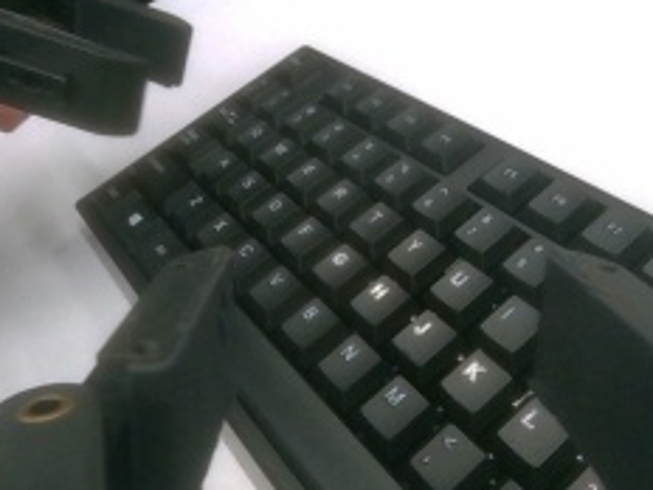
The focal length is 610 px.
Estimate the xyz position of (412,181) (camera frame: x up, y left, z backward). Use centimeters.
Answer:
(2.1, -2.8, -20.1)

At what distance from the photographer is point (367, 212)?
19.7 centimetres

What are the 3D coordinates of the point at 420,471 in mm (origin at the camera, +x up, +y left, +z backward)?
(-52, -22, -140)

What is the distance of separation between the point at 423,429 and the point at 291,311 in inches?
2.20

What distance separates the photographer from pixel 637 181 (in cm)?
20.7

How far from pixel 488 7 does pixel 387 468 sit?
24.0cm

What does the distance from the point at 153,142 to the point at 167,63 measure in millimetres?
90

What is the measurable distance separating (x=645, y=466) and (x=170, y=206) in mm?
192

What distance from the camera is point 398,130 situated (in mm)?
220

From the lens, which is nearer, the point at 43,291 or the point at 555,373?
the point at 555,373

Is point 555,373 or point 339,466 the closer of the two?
point 555,373

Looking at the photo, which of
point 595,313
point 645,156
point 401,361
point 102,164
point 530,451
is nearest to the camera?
point 595,313

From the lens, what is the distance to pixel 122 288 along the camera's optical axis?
0.24 meters

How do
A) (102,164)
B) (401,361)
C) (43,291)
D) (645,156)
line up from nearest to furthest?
1. (401,361)
2. (645,156)
3. (43,291)
4. (102,164)

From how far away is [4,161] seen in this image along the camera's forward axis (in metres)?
0.32

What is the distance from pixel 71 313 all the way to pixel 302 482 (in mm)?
128

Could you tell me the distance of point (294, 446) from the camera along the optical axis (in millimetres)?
156

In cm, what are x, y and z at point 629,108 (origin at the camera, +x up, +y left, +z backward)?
(5.2, -11.5, -23.1)

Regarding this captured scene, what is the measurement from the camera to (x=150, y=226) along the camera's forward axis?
0.23m

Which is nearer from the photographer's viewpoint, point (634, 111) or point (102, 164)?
point (634, 111)

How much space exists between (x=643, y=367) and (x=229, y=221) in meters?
0.16

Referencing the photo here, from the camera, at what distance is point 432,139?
8.33 inches

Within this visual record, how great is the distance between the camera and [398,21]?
0.31m
